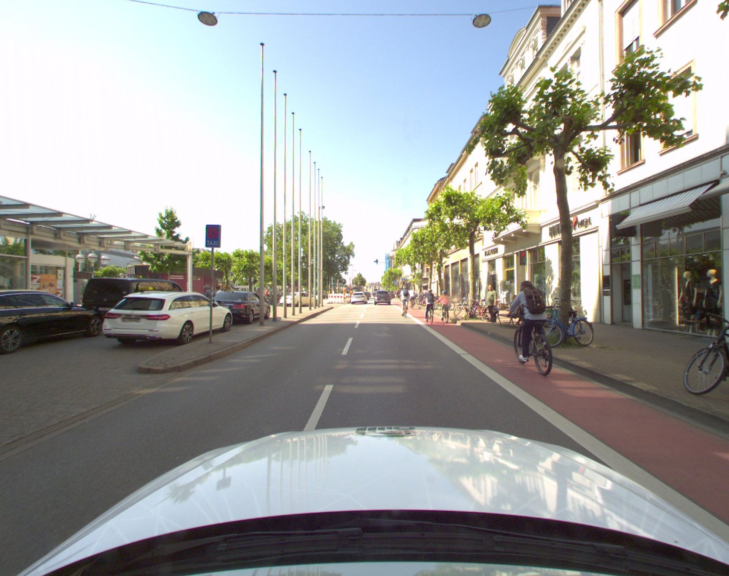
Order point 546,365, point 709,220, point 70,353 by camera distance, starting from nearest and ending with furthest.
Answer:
point 546,365 < point 70,353 < point 709,220

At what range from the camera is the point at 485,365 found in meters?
7.35

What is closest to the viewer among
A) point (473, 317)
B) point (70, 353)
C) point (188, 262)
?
point (70, 353)

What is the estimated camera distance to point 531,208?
19886 mm

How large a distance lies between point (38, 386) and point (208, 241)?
511 cm

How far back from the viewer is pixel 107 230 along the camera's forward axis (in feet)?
55.5

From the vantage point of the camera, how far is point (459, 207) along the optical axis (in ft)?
53.5

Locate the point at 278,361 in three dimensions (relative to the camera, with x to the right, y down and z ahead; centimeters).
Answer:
(-189, 162, 817)

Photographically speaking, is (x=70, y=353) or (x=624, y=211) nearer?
(x=70, y=353)

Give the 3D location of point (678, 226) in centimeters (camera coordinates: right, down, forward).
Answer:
(1124, -218, 1255)

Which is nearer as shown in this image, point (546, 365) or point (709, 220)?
point (546, 365)

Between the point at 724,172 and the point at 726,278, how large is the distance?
284 centimetres

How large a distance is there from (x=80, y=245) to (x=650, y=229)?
967 inches

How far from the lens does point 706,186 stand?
9911 millimetres

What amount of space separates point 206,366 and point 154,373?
0.99 m

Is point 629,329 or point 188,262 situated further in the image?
point 188,262

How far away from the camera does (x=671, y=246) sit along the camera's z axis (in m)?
12.6

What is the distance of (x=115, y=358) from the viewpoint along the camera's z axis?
8.64m

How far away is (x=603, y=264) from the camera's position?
1481 cm

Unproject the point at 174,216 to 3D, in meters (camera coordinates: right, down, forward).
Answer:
(-13.22, -4.92, 26.24)

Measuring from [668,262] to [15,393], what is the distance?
17.6 metres

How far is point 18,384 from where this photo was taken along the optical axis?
6297mm

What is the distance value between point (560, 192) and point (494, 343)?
4484mm
